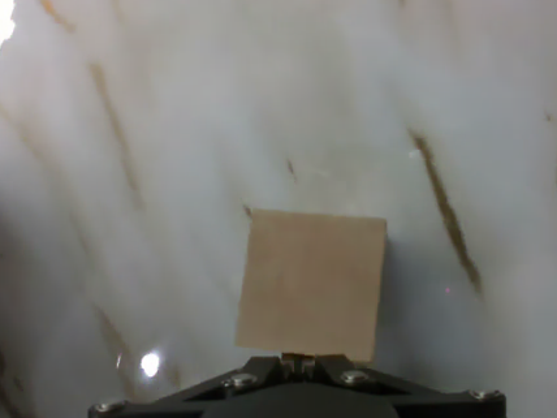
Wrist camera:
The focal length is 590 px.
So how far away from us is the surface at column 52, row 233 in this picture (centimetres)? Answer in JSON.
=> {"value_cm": 34.1}
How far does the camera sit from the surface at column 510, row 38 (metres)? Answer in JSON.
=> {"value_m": 0.279}
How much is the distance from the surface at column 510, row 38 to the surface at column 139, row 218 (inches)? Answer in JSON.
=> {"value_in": 8.4}
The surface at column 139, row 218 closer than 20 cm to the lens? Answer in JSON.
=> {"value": false}
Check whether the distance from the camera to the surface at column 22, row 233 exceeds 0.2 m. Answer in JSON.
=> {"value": true}
